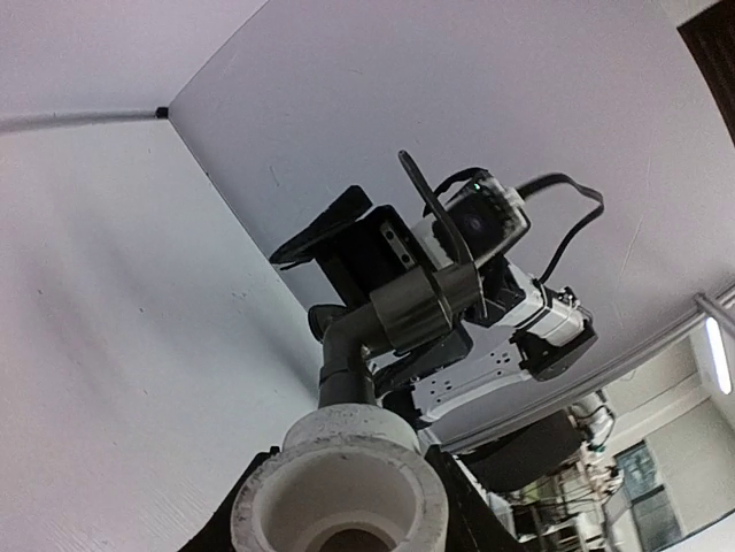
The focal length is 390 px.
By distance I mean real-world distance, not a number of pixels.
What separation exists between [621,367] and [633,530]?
5124mm

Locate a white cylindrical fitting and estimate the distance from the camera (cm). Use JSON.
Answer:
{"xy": [339, 490], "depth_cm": 7.2}

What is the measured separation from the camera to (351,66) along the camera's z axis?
0.670m

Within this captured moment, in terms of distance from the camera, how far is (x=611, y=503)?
74.54 inches

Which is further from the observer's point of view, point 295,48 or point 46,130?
point 295,48

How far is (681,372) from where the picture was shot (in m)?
4.231

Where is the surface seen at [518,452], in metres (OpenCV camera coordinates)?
(0.638, 0.727, 1.347)

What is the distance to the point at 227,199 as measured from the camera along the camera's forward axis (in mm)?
808

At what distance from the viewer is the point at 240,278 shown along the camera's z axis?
2.288 ft

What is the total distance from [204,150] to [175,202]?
19.5 centimetres

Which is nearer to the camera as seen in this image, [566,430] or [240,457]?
[240,457]

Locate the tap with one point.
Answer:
(389, 308)

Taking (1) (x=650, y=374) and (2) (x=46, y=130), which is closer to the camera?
(2) (x=46, y=130)

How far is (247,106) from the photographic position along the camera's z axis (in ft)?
2.431

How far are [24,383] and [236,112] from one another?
645mm

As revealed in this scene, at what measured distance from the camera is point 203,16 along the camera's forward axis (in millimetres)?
579

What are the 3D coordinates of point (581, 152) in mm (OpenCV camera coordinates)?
(407, -211, 611)

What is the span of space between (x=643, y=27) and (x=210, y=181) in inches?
37.02

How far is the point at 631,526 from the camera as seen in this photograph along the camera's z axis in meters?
3.460
